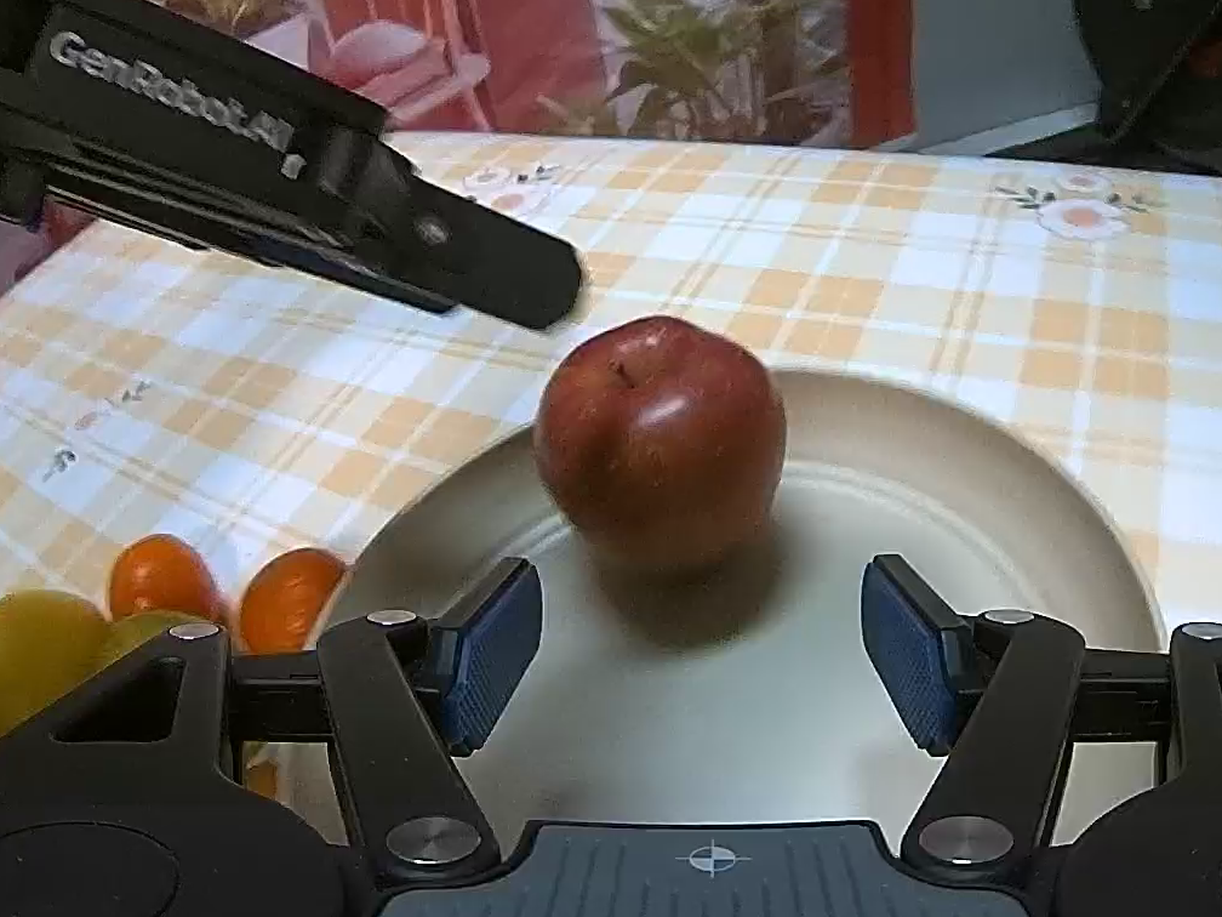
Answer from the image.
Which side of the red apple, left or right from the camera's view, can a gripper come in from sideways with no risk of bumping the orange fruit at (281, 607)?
right
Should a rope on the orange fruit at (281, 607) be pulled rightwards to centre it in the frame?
yes
